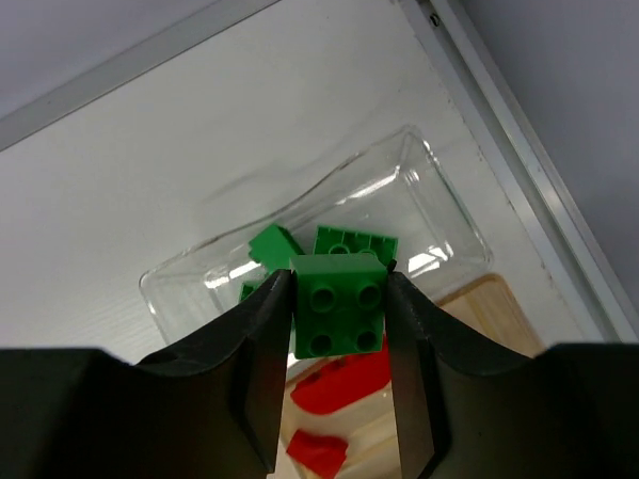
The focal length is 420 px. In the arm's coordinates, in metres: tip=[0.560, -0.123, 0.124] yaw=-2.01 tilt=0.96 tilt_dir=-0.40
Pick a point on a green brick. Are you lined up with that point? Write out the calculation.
Green brick: pixel (339, 306)
Going straight down, the gripper lands at: (337, 280)
Offset right in the picture ≈ 0.002 m
Offset up in the picture ≈ -0.008 m
Picture right, in the arm's axes = (cos(yaw), sin(yaw)) = (cos(-2.01), sin(-2.01)) = (-0.425, -0.905)
Picture up, in the arm's axes = (-sin(yaw), cos(yaw)) = (0.905, -0.425)
Move = offset right * picture right + offset up * picture up = 0.002 * (-0.425, -0.905) + (-0.008) * (0.905, -0.425) = (-0.008, 0.002) m
New position = tip + move = (0.560, -0.123) + (-0.008, 0.002) = (0.552, -0.121) m
Length of the move = sqrt((-0.008)^2 + 0.002^2) = 0.008 m
Lined up (within 0.02 m)? 0.008 < 0.02, so yes
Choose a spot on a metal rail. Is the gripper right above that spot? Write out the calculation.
Metal rail: pixel (513, 148)
Going straight down, the gripper lands at: (337, 280)
Offset right in the picture ≈ 0.110 m
Offset up in the picture ≈ 0.084 m
Picture right, in the arm's axes = (cos(yaw), sin(yaw)) = (cos(-2.01), sin(-2.01)) = (-0.425, -0.905)
Picture up, in the arm's axes = (-sin(yaw), cos(yaw)) = (0.905, -0.425)
Move = offset right * picture right + offset up * picture up = 0.110 * (-0.425, -0.905) + 0.084 * (0.905, -0.425) = (0.029, -0.135) m
New position = tip + move = (0.560, -0.123) + (0.029, -0.135) = (0.589, -0.258) m
Length of the move = sqrt(0.029^2 + (-0.135)^2) = 0.138 m
Lined up (within 0.02 m)? 0.138 >= 0.02, so no
